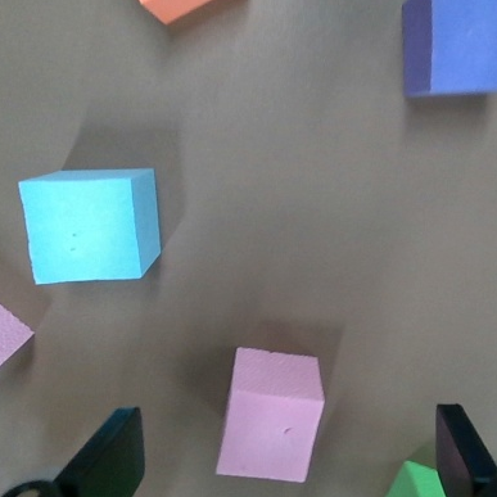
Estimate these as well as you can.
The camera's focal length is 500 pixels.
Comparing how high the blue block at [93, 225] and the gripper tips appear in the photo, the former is higher.
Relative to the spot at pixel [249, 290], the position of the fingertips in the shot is lower.
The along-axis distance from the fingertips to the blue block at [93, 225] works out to 123 mm.
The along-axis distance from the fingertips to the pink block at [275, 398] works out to 141 mm.
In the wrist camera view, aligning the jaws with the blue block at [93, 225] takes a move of 118 mm left and 50 mm up.
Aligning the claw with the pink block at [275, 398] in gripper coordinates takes 17 mm left and 60 mm down.
